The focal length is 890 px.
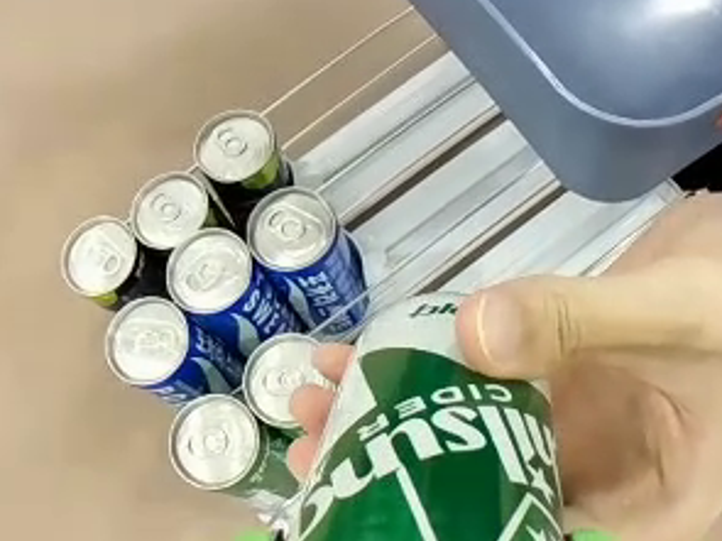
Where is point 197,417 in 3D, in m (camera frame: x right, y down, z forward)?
(-0.090, 0.079, 0.473)

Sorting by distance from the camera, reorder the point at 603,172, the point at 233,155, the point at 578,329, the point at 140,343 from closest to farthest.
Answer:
the point at 578,329 < the point at 603,172 < the point at 140,343 < the point at 233,155

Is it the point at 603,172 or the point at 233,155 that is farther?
the point at 233,155

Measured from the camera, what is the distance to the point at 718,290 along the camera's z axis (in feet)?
0.634

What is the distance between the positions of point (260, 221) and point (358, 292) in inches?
3.63

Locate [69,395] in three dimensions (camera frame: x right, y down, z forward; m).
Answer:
(-0.223, 0.093, 0.645)

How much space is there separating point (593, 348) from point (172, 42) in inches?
24.67

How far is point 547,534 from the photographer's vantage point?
4.87 inches

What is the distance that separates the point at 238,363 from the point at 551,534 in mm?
472

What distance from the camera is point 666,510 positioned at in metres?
0.227

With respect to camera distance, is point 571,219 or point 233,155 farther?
point 571,219

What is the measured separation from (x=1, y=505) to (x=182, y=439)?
0.828 feet

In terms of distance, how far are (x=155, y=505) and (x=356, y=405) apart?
0.493 m

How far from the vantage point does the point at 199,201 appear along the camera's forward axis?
53.7 cm

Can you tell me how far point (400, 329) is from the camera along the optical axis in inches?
7.25

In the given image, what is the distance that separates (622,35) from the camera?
41.3 centimetres

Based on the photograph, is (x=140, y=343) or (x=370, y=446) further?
(x=140, y=343)

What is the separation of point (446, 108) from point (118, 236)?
0.887ft

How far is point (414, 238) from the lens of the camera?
63.4cm

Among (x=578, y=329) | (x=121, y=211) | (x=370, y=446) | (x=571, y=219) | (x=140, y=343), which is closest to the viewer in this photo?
(x=370, y=446)

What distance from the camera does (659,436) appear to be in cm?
23.0

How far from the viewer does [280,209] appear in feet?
1.668

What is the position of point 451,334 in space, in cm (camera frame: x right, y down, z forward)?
(1.8, 1.3, 17.8)
